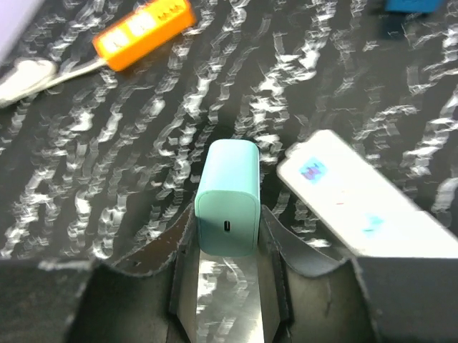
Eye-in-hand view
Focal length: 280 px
For a two-finger grasp, how wide is the teal plug @ x=227, y=208?
A. 0.087 meters
B. 0.015 meters
C. 0.048 meters
D. 0.027 meters
-> D. 0.027 meters
Find the real distance, not the image one, between the strip @ x=365, y=208 and the teal plug @ x=227, y=208.
A. 0.260 meters
B. 0.163 meters
-> A. 0.260 meters
How far is the teal plug @ x=227, y=208 from me, looking through this camera?
A. 0.185 meters
B. 0.291 meters
C. 0.117 meters
-> C. 0.117 meters
how long is the teal plug @ x=227, y=208 actually, not in the image
A. 0.060 meters
B. 0.017 meters
C. 0.032 meters
D. 0.009 meters
-> A. 0.060 meters
